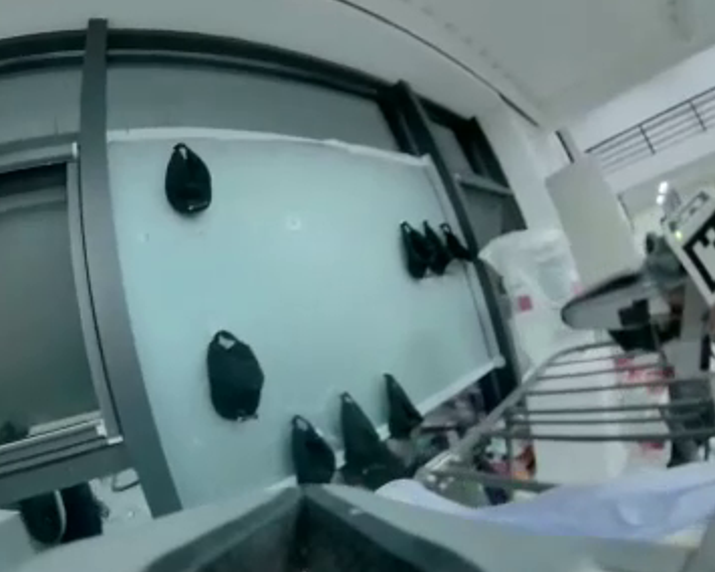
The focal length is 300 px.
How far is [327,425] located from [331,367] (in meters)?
0.192

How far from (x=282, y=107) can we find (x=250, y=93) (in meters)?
0.163

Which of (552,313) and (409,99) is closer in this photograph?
(552,313)

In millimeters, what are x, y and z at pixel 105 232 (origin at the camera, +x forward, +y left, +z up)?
(580, 591, 152)

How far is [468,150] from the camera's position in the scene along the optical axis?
2.483m

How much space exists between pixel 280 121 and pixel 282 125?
25mm

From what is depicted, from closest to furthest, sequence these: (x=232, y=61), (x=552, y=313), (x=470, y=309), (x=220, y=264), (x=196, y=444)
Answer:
(x=196, y=444), (x=220, y=264), (x=552, y=313), (x=232, y=61), (x=470, y=309)

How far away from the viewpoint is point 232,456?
68.7 cm

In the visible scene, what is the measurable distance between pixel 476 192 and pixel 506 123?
0.804m

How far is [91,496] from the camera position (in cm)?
46.8

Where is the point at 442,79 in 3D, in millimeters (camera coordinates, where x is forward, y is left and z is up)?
(1910, -600, 1384)

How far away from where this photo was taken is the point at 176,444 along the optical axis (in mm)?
606

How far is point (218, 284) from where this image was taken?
2.703 feet

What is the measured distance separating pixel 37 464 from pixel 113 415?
21.8 cm

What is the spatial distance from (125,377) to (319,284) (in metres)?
0.673

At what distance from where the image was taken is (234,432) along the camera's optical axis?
71.3 cm

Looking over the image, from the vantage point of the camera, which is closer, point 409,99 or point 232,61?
point 232,61

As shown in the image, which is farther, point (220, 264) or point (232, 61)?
point (232, 61)

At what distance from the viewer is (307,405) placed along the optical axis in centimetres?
87.5

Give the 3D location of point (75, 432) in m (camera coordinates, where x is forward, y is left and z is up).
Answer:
(0.430, 0.602, -0.302)

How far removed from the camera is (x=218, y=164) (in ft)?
3.131

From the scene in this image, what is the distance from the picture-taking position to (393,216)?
4.715ft

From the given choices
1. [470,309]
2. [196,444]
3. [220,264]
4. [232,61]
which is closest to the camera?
[196,444]
